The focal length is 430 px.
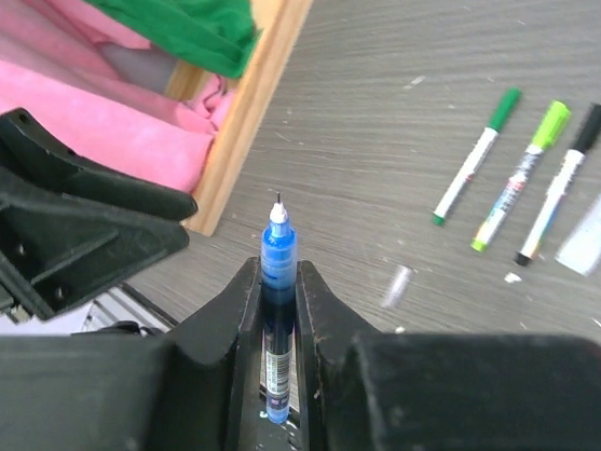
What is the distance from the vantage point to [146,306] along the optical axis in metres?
0.660

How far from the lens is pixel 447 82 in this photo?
0.443 metres

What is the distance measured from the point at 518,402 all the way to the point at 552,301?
34.1 cm

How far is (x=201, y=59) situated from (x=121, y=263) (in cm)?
41.7

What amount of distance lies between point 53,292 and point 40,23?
0.480 m

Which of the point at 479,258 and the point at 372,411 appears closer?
the point at 372,411

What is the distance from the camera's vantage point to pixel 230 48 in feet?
1.951

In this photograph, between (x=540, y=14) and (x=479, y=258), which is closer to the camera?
(x=479, y=258)

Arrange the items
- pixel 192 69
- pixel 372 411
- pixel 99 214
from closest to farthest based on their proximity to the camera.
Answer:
pixel 372 411, pixel 99 214, pixel 192 69

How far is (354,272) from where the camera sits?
440 millimetres

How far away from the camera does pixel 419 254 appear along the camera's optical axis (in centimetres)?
40.2

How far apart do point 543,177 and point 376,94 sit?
0.216 m

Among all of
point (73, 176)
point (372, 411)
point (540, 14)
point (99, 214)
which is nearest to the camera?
point (372, 411)

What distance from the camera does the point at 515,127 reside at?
1.256 ft

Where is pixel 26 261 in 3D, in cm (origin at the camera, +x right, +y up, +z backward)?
(-13.9, -1.8, -20.8)

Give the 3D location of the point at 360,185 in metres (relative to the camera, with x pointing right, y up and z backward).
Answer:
(0.066, 0.045, -0.470)

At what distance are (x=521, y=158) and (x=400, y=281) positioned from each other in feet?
0.496

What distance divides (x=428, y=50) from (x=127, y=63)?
1.602 ft

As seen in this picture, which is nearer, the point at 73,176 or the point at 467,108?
the point at 73,176

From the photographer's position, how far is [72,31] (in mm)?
596

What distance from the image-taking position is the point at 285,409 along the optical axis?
0.565 feet

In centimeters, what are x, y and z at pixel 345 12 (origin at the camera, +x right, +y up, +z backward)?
(6.3, 29.6, -58.2)

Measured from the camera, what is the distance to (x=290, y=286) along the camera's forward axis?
0.117m
